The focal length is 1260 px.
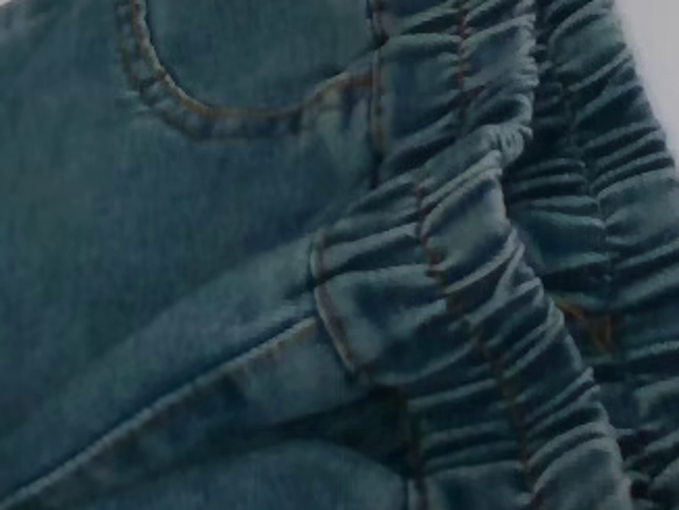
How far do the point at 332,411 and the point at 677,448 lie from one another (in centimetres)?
7.0

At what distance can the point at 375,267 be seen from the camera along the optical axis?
265 millimetres

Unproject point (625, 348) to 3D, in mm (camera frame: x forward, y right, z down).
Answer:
(252, 57, 19)

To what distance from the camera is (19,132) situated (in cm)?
36.8

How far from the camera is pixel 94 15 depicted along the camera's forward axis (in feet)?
1.216

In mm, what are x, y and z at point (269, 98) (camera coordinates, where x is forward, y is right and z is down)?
(325, -18, -40)

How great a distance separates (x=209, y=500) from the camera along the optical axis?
26.8 centimetres

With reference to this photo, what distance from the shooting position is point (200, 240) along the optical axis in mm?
318

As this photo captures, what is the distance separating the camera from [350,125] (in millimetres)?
306

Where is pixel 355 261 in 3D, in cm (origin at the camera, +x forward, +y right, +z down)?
(26.9, 0.3, 0.1)

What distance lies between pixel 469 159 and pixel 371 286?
0.034 metres

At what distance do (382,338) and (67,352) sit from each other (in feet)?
0.333

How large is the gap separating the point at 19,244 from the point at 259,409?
114mm

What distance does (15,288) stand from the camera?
0.343 m

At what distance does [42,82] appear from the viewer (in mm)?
371

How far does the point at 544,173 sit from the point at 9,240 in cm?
15.6

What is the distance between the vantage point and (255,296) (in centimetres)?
27.6

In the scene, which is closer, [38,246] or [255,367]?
[255,367]

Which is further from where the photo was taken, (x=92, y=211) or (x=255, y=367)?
(x=92, y=211)

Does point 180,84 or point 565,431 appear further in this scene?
point 180,84

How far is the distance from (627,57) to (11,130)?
18.3 centimetres
